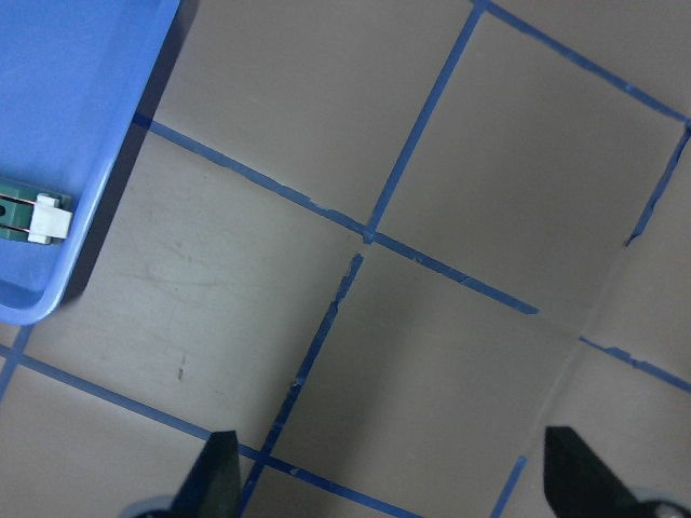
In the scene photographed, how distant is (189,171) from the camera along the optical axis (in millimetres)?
449

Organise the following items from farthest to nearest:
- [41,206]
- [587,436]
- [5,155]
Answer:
[587,436], [5,155], [41,206]

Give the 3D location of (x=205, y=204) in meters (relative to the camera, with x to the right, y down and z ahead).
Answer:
(-0.129, -0.051, 0.453)

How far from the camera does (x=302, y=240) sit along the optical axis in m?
0.465

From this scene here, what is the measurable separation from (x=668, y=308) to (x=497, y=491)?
25.7 centimetres

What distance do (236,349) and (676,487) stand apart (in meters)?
0.485

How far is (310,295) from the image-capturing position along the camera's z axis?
1.544ft

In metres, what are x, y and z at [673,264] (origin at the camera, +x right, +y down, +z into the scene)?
(0.330, 0.004, 0.508)

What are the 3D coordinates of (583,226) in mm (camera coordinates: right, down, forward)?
(231, -34, 493)

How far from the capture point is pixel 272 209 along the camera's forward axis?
1.509 feet

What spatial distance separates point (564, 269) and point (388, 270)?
176 millimetres

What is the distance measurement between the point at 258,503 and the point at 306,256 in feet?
0.801

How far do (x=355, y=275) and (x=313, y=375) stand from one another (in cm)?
10.3

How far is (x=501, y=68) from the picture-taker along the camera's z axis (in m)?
0.470

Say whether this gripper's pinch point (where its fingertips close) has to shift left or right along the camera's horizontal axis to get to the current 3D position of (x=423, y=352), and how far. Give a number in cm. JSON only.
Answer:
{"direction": "right", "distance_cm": 6.1}

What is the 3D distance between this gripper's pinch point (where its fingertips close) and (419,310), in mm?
328

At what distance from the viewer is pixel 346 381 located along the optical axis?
0.482 meters

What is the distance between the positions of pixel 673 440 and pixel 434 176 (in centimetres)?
37.9

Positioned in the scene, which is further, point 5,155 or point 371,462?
point 371,462

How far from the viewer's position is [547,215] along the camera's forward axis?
19.21 inches

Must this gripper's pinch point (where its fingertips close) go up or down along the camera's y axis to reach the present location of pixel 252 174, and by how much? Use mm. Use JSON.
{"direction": "up", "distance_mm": 136}

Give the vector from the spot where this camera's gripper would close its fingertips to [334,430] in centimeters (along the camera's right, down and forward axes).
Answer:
(-2.6, 10.6, 32.5)

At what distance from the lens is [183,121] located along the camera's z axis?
444 mm

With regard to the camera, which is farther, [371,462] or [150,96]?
[371,462]

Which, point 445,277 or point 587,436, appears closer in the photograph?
point 445,277

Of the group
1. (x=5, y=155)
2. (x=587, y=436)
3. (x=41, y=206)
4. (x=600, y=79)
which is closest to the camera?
(x=41, y=206)

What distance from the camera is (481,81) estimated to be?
18.48 inches
